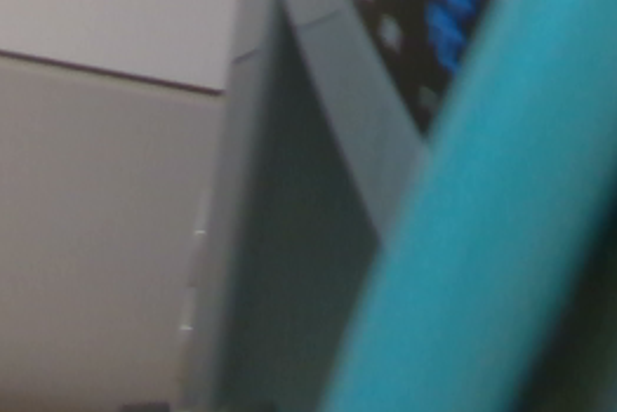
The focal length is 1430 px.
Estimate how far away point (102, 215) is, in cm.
58.8
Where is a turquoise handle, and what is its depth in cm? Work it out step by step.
Position in the image: (599, 24)
Endpoints: (443, 115), (611, 200)
Size in pixels = sqrt((611 - 443)^2 + (200 - 115)^2) = 188 px
True size ≈ 1.9 cm
Distance = focal length * true size / size in pixels = 1430 * 1.9 / 188 = 14.5 cm
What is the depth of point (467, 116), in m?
0.153
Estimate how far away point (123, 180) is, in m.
0.578
